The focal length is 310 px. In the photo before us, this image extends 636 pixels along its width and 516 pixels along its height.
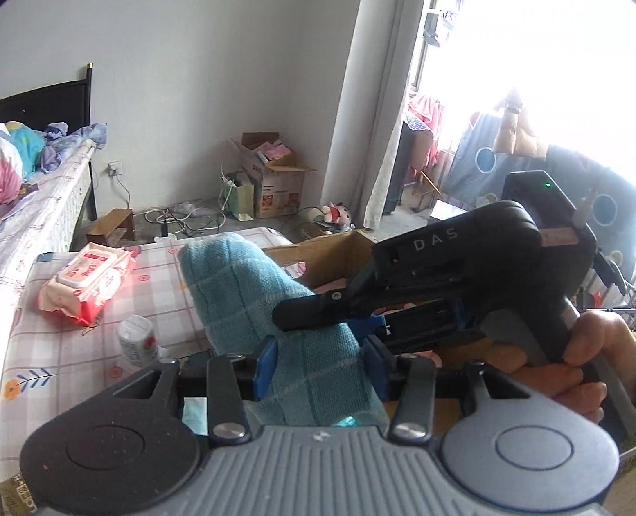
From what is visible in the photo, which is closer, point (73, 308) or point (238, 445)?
point (238, 445)

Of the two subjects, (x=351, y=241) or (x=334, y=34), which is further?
(x=334, y=34)

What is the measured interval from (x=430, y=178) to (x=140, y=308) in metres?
2.715

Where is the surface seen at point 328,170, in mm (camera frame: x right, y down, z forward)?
(62, -505, 1714)

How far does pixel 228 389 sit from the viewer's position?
0.076m

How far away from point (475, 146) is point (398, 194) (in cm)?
80.3

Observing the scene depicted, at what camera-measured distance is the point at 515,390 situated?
0.068 meters

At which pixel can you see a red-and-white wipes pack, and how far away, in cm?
(88, 282), 37.7 cm

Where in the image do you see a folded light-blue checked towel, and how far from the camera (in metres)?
(252, 295), 0.160 metres

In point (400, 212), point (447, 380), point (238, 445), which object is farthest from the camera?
point (400, 212)

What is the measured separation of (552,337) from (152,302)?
1.696ft

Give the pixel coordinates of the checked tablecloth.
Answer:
(43, 352)

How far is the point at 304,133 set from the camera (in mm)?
1800

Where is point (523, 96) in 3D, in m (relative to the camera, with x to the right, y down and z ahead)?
(1.207, -0.974, 1.308)

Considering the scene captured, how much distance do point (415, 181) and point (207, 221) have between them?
6.139 feet

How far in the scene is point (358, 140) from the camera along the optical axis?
1.695 meters

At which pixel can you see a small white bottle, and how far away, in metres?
[135,339], 0.307 metres

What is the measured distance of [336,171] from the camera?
68.64 inches

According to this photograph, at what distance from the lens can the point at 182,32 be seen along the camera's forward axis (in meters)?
1.298

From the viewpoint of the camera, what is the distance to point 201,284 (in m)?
0.167

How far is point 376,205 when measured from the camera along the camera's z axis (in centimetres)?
189.7
